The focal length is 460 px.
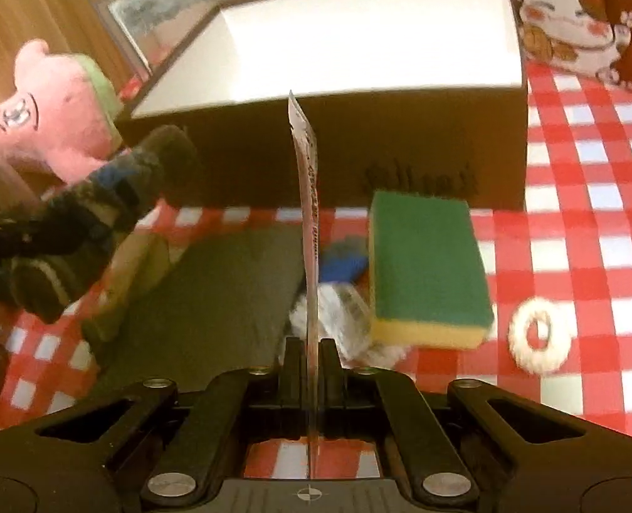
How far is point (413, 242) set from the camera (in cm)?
28.5

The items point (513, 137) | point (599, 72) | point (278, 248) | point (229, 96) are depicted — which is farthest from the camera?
point (229, 96)

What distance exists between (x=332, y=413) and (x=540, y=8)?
1.561 feet

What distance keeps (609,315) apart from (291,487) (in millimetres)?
295

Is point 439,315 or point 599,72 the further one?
point 599,72

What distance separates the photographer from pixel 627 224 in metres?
0.31

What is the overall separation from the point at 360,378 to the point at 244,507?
51 millimetres

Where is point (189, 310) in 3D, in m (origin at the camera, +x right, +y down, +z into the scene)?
(-0.093, 0.040, 0.336)

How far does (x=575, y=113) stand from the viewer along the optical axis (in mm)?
391

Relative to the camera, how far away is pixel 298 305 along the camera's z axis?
318 mm

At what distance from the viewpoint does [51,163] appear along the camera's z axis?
0.49m

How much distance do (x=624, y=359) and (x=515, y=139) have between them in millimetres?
164

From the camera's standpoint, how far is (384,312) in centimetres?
26.5

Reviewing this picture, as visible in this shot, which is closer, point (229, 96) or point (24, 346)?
point (24, 346)

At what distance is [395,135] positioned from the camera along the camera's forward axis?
12.49 inches

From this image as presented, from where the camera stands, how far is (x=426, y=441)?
0.227 ft

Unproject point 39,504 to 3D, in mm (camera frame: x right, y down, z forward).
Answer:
(-36, 33, 48)

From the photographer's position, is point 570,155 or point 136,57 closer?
point 570,155

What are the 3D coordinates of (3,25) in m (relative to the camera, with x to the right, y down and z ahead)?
(-0.424, -0.309, 0.474)

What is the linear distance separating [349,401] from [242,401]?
2.4 centimetres

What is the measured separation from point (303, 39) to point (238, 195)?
242 mm

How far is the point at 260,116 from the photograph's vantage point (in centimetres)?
33.4

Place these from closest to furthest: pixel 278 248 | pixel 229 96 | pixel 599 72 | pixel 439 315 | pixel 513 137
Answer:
pixel 439 315, pixel 513 137, pixel 278 248, pixel 599 72, pixel 229 96
